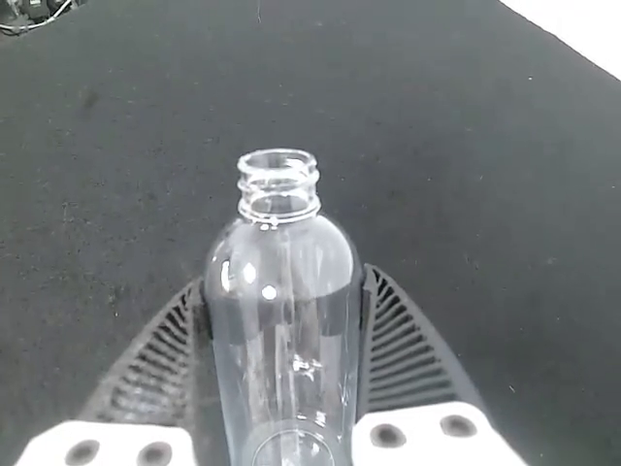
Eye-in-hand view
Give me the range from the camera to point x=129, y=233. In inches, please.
Around 11.1 in
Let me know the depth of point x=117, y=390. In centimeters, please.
Around 8.9 cm
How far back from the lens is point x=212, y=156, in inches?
Around 11.8 in
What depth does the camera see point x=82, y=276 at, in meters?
Around 0.272 m
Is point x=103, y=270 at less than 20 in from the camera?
Yep
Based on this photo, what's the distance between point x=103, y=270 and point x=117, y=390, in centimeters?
Around 20.3 cm
